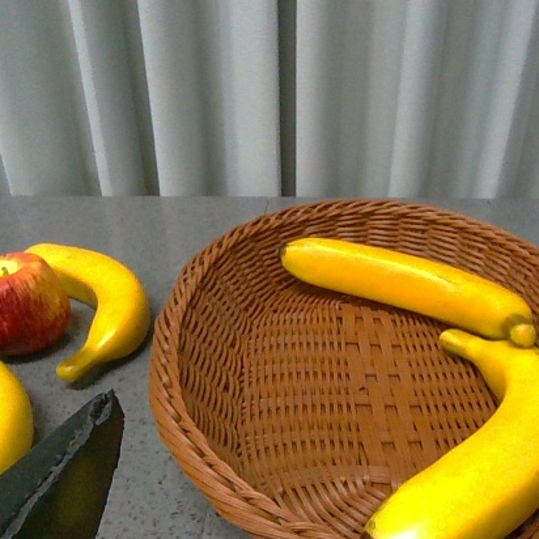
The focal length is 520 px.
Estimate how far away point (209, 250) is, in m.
0.37
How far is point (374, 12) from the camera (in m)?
0.58
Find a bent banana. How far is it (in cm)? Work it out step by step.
Pixel: (436, 289)
Opposite edges: (285, 245), (533, 321)
Size in the image = √((533 − 285)² + (321 − 245)²) = 259 px
Physical size ≈ 17.9 cm
Depth = focal length × physical size / size in the image = 520 × 17.9 / 259 = 35.9 cm
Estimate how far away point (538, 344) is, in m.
0.33
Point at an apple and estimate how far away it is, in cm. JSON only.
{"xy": [11, 298], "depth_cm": 34.2}
